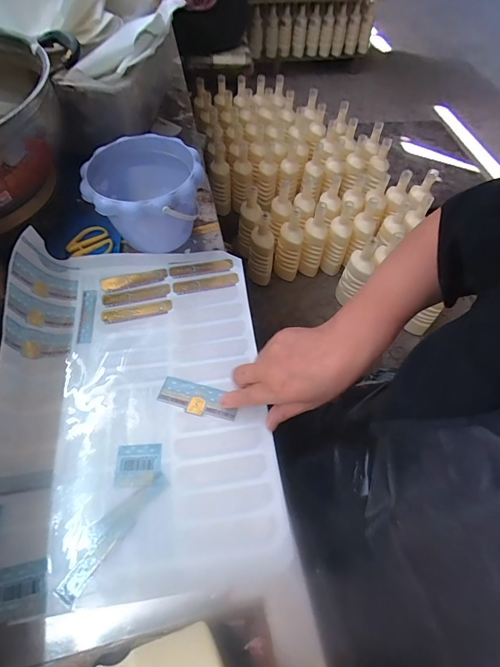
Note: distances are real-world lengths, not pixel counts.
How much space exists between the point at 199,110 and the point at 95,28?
1.140 meters

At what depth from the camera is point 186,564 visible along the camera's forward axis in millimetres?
327

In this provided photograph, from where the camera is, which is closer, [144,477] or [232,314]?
[144,477]

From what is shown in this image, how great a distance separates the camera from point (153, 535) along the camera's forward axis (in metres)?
0.337

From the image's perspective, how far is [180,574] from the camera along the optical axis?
1.062 feet

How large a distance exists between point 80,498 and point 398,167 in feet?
6.601

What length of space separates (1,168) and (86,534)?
0.395 meters

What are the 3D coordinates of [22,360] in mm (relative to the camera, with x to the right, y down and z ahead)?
(-270, 32, 411)

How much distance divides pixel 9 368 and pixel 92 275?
6.79 inches

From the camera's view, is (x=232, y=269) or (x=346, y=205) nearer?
(x=232, y=269)

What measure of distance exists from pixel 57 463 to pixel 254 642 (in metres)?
0.256

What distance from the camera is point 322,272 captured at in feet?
4.057

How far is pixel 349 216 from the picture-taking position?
1114mm

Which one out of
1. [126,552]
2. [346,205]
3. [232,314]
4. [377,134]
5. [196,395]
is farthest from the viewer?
[377,134]

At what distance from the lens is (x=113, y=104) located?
546 millimetres

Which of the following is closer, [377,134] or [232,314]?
[232,314]

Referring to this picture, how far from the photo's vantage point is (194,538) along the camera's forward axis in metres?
0.337

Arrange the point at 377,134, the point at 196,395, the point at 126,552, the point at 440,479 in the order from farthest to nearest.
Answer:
1. the point at 377,134
2. the point at 196,395
3. the point at 126,552
4. the point at 440,479

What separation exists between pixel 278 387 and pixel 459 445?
0.166 meters

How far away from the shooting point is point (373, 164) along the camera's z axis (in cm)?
138.3

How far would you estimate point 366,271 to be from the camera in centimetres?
103.2

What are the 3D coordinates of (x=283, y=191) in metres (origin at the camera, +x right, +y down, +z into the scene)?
(0.114, -0.480, 1.163)

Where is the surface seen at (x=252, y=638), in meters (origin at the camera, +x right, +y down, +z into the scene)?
(0.002, 0.245, 0.278)
